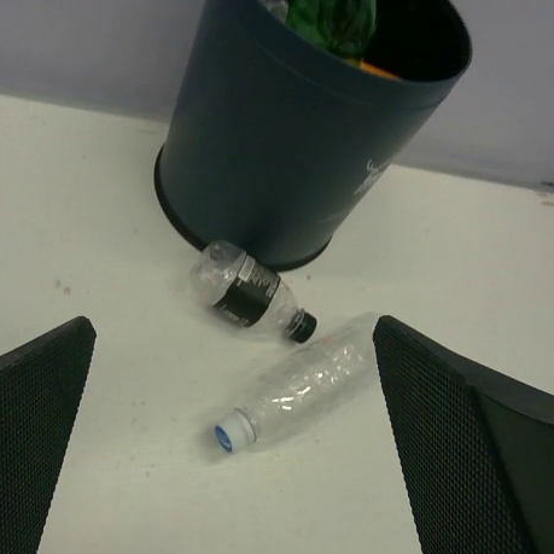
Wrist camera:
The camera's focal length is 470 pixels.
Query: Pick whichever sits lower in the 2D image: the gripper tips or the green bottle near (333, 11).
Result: The gripper tips
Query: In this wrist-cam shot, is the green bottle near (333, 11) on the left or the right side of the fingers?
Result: Right
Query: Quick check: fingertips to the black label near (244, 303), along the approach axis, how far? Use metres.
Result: 0.192 metres
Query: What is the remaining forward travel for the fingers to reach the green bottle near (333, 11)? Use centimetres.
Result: 26.1 centimetres
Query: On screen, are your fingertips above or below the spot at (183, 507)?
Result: Above
